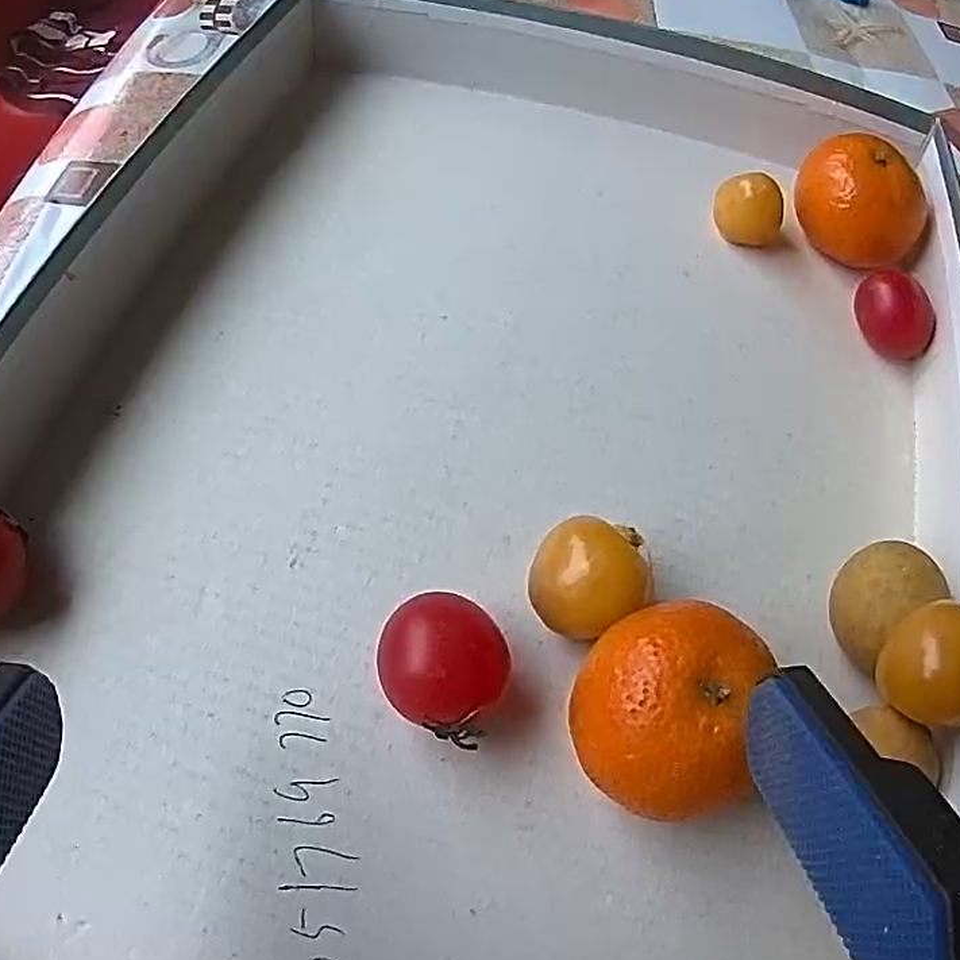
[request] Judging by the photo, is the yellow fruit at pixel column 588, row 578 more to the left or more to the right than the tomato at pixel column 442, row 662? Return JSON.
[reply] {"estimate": "right"}
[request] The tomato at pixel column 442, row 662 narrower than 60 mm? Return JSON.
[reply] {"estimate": true}
